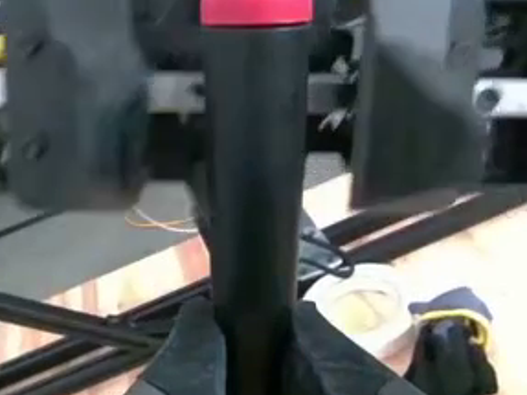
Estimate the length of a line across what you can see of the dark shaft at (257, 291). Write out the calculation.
Physical size ≈ 1.2 cm
Edges: (213, 291), (294, 291)
Size in the image = 294 - 213 = 81 px
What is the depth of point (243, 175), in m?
0.08
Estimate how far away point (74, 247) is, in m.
2.74
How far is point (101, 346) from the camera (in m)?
0.66
